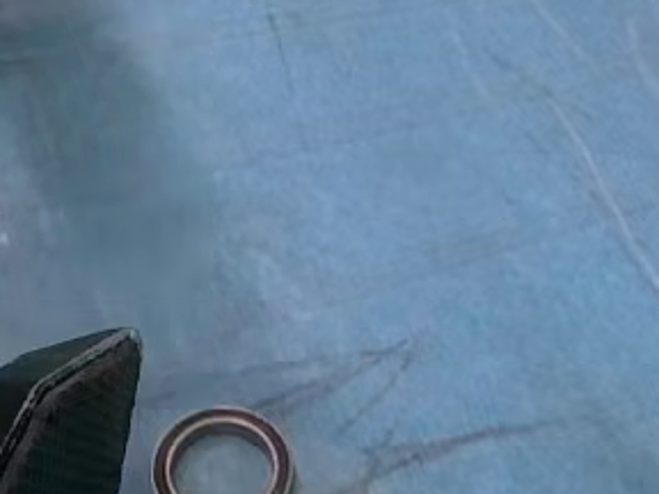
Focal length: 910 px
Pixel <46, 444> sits 76 mm from the camera.
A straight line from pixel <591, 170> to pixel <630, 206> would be 12 mm long.
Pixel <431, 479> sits 137 mm from the camera.
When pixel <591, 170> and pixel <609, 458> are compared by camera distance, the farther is pixel <591, 170>.
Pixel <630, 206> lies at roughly 184 mm from the camera.
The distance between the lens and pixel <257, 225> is 168 mm.
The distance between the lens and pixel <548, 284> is 167 mm.
